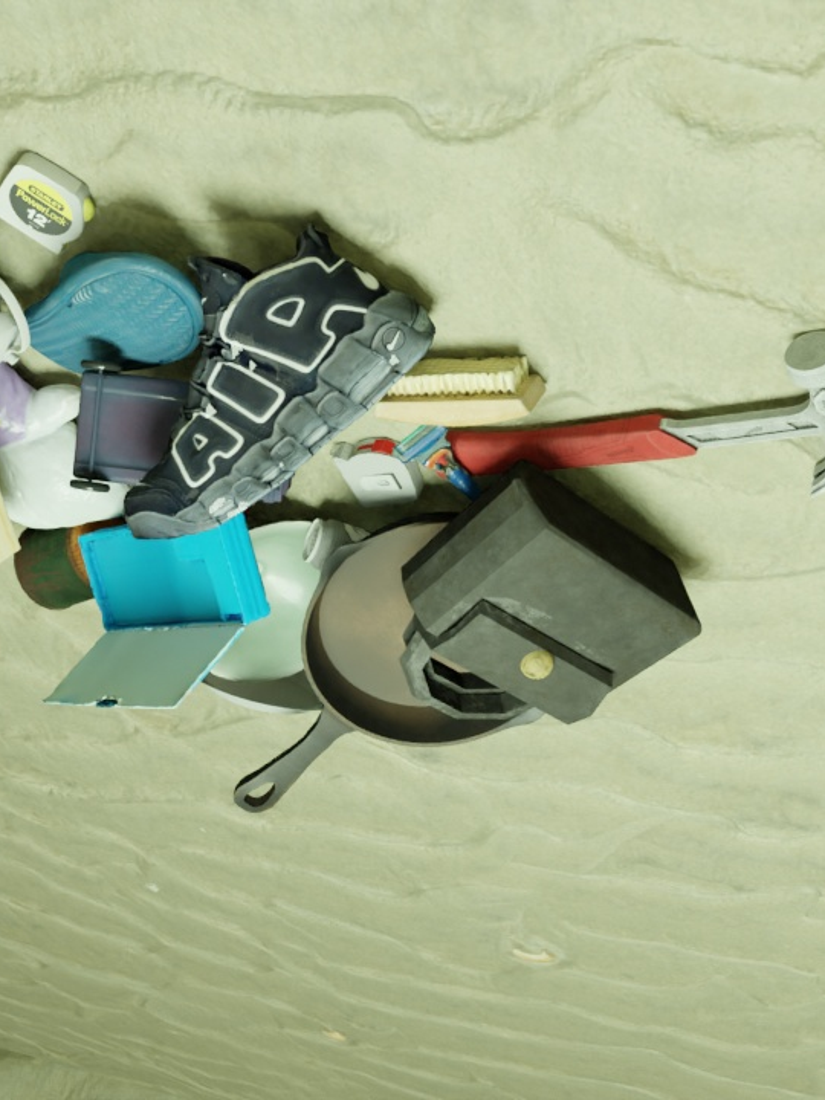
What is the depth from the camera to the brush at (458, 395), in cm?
99.5
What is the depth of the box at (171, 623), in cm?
112.5
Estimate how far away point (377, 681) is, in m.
1.155
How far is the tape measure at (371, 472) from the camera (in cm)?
111.3
